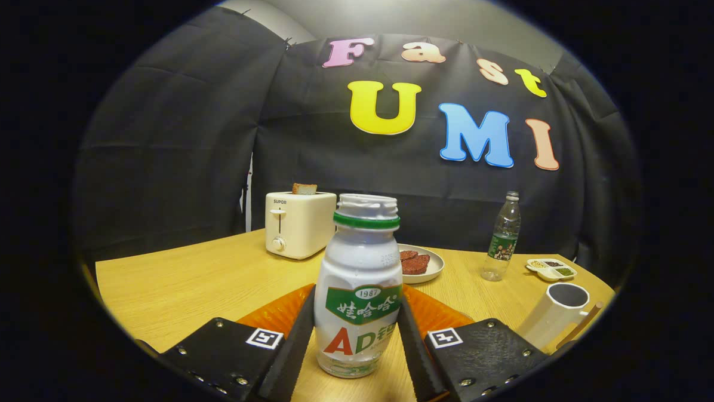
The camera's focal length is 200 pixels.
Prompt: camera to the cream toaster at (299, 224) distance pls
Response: 0.384 metres

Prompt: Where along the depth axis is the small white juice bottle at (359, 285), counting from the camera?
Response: 0.090 metres

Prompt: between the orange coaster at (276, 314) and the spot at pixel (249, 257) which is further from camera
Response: the spot at pixel (249, 257)

